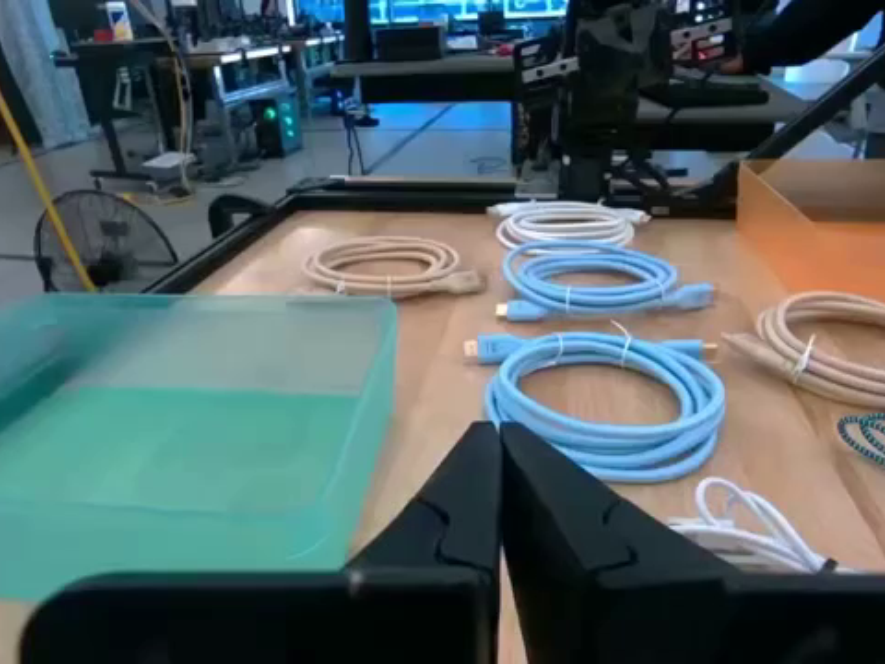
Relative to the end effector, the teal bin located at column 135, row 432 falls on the left.
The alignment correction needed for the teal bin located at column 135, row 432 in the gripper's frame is 0.20 m to the left and 0.13 m down.
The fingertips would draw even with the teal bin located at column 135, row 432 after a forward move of 0.23 m.
